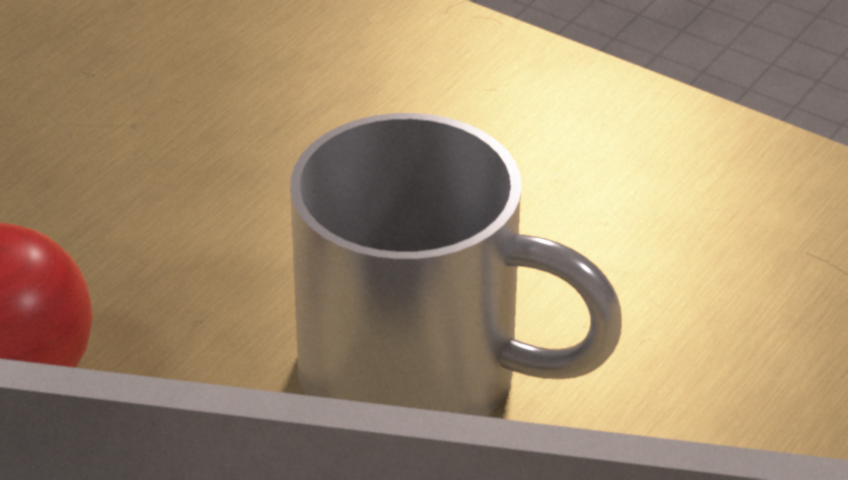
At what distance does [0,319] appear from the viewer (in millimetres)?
677

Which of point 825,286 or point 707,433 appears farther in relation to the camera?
point 825,286

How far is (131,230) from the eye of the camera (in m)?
0.78

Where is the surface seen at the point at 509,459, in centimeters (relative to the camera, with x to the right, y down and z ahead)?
(2.3, 5.9, 60.1)

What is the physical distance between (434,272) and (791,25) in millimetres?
1590

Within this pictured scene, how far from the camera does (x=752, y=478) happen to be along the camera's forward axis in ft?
1.94

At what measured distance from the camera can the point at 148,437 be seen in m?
0.62

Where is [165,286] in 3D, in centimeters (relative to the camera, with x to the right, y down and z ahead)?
(-8.8, 1.6, 75.9)

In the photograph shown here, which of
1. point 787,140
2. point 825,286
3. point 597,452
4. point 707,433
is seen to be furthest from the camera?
point 787,140

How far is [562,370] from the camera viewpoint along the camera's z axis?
696 millimetres

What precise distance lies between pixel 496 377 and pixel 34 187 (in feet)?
0.65

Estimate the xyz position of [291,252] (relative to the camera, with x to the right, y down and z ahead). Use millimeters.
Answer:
(-46, 4, 773)

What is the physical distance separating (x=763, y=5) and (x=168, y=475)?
167.0 cm

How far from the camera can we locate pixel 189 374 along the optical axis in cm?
72.7

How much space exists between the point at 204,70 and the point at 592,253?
178 millimetres

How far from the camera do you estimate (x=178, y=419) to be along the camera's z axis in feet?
2.01

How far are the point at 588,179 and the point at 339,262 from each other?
0.550ft

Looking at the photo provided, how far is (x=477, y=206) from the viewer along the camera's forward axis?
2.350ft

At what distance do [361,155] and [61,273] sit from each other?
0.333 ft

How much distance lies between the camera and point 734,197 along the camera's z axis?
797 mm

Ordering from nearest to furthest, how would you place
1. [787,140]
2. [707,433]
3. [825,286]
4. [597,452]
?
[597,452] < [707,433] < [825,286] < [787,140]

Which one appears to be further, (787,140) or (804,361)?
(787,140)

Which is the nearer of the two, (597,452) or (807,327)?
(597,452)
